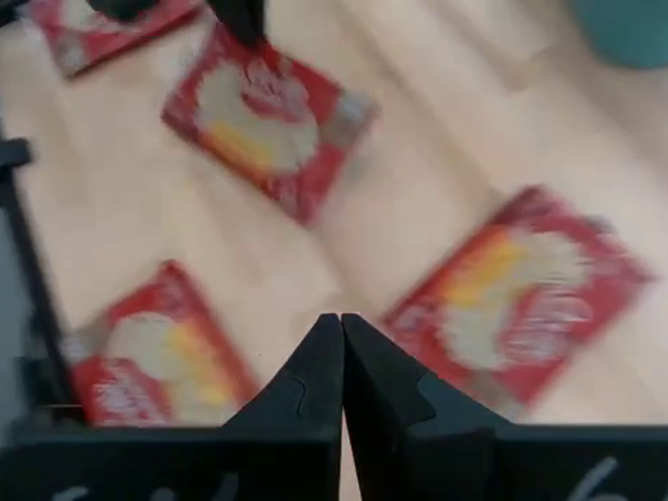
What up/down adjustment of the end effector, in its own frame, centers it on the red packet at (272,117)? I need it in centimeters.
up by 3.2 cm

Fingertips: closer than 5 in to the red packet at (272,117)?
no

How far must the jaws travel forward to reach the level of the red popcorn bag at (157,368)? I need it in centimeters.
roughly 16.0 cm

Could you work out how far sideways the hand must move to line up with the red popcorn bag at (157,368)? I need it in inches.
left by 4.2 in

